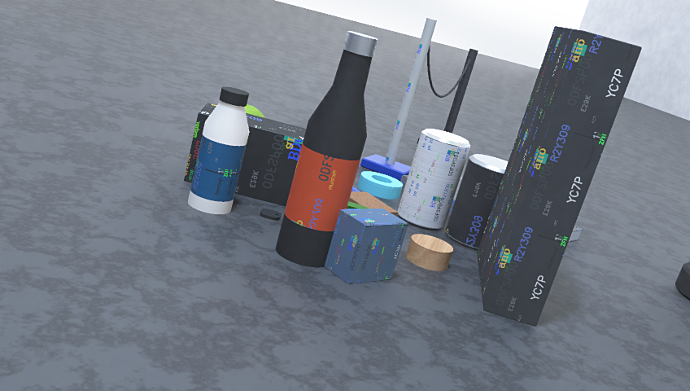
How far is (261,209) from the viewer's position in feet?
2.763

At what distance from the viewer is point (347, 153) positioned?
2.289 feet

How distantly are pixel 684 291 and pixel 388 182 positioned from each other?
1.410 ft

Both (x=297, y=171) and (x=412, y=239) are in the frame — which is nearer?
(x=297, y=171)

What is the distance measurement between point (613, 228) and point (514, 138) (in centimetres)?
73.2

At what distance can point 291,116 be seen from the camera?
1419mm

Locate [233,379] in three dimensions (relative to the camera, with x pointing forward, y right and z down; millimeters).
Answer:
(503, -77, 127)

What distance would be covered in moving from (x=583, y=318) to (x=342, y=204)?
30.1 cm

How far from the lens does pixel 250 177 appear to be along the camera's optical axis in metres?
0.877

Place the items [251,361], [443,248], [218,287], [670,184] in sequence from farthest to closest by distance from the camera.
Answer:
[670,184], [443,248], [218,287], [251,361]

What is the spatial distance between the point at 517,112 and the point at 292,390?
7.242 ft

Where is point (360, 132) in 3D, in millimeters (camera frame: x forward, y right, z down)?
(701, 15, -61)

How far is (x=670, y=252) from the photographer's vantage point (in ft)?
3.909

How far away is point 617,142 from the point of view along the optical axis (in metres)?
2.493

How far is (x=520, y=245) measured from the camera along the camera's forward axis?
0.719 meters

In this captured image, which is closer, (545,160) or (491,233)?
(545,160)

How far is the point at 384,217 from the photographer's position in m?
0.731
